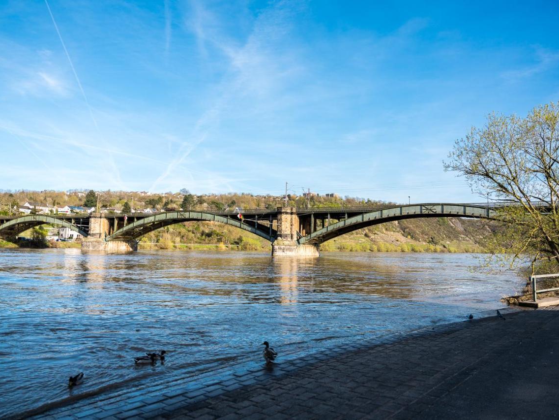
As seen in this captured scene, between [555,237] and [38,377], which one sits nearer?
[38,377]

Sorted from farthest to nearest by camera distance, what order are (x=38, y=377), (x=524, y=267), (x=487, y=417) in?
(x=524, y=267) → (x=38, y=377) → (x=487, y=417)

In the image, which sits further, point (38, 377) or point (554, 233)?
point (554, 233)

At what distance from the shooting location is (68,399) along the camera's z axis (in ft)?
20.4

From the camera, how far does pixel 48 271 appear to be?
34.9 m

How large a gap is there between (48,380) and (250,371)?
12.0 ft

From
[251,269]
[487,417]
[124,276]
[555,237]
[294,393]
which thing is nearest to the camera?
[487,417]

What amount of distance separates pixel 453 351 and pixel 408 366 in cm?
177

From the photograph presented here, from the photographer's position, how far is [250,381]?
6788mm

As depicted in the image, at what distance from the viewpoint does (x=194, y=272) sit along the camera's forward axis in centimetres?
3789

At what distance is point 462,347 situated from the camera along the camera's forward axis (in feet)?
30.6

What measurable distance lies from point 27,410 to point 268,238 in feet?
237

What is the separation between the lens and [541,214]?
21.5m

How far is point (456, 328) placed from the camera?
474 inches

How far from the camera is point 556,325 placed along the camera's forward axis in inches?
471

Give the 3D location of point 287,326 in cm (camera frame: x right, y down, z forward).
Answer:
(26, 366, 1301)

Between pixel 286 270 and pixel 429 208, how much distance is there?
29.3m

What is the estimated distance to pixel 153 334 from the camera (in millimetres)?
11523

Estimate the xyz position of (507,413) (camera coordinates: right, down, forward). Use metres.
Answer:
(2.89, 2.59, 5.34)

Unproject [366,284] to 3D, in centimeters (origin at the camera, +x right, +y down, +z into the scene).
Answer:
(607, 523, 2925)

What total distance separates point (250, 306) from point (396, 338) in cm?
785

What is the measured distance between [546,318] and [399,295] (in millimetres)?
9971
